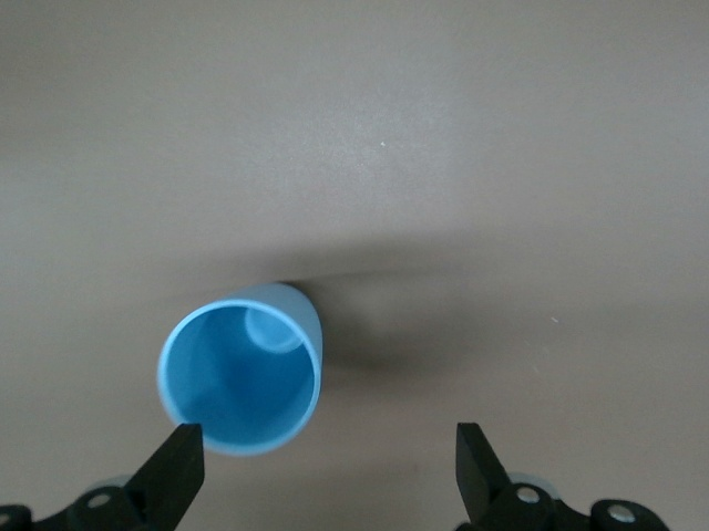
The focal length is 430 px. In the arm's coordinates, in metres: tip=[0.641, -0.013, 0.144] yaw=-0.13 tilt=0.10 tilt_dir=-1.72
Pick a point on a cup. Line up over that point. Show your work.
Cup: pixel (242, 371)
Going straight down, the gripper lands at: (344, 313)
Error right in the picture ≈ -0.071 m
Error up in the picture ≈ -0.031 m
Picture right, in the arm's axes = (cos(yaw), sin(yaw)) = (cos(-0.13), sin(-0.13)) = (0.992, -0.130)
Picture up, in the arm's axes = (-sin(yaw), cos(yaw)) = (0.130, 0.992)
Move = error right · picture right + error up · picture up = -0.071 · (0.992, -0.130) + (-0.031) · (0.130, 0.992) = (-0.074, -0.022) m
Target = tip + move = (0.641, -0.013) + (-0.074, -0.022) = (0.567, -0.035) m
Distance to move = √((-0.074)² + (-0.022)²) = 0.077 m
Lined up before moving (within 0.02 m)? 0.077 ≥ 0.02, so no
